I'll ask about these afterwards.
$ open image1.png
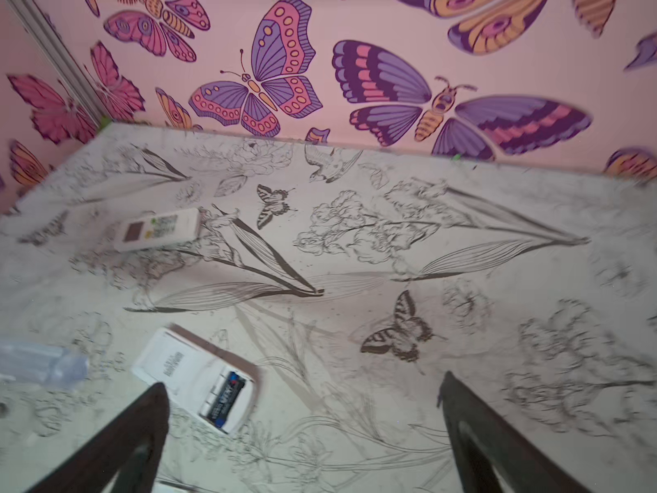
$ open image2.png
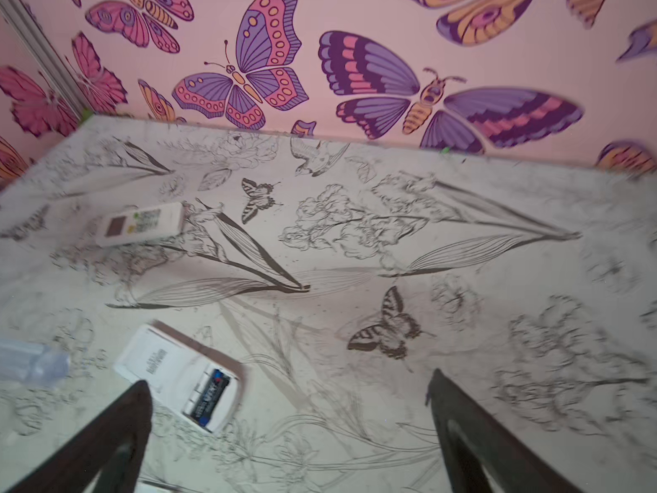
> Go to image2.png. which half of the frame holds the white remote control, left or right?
left
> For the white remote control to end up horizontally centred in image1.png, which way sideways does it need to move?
right
